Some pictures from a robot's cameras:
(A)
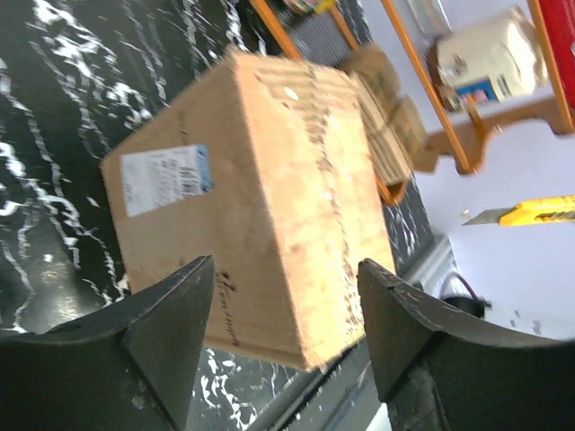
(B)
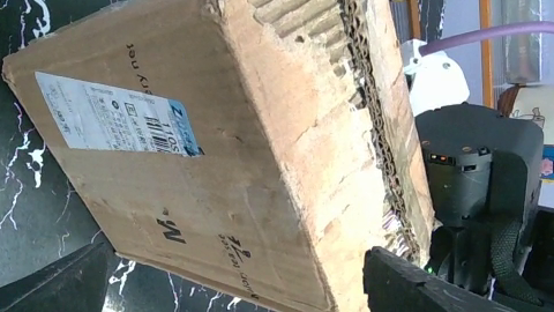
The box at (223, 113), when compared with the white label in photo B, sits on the right.
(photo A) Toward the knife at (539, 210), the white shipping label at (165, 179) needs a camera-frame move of 9 in to the right, 1 in down and 2 in back.
